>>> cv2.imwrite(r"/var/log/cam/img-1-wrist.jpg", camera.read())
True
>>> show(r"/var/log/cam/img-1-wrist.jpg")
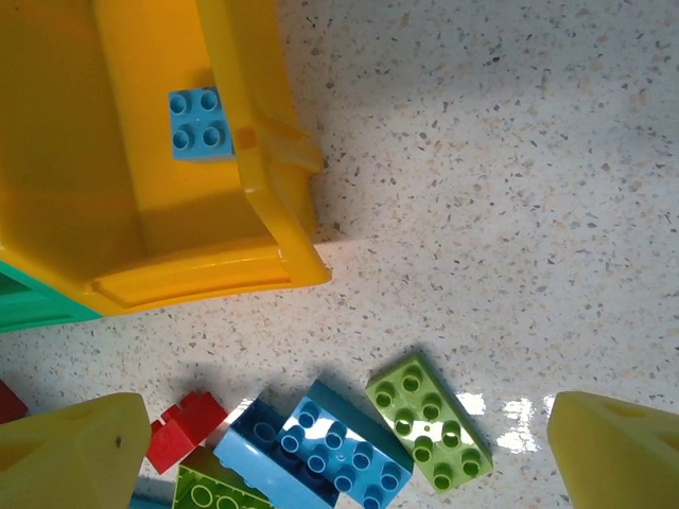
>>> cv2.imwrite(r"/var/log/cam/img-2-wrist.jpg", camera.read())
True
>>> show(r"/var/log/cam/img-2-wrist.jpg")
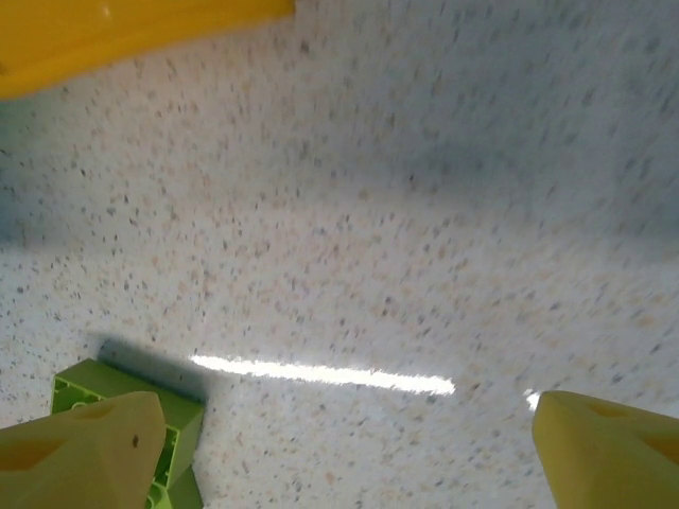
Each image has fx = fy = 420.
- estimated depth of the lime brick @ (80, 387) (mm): 177
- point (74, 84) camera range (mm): 176
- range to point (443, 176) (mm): 150
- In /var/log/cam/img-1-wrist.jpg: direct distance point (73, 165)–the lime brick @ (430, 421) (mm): 205
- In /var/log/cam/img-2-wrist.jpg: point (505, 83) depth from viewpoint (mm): 140
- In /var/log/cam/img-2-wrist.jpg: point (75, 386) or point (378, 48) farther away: point (75, 386)
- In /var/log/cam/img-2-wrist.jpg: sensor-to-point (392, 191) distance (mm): 155
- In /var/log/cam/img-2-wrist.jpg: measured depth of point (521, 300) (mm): 152
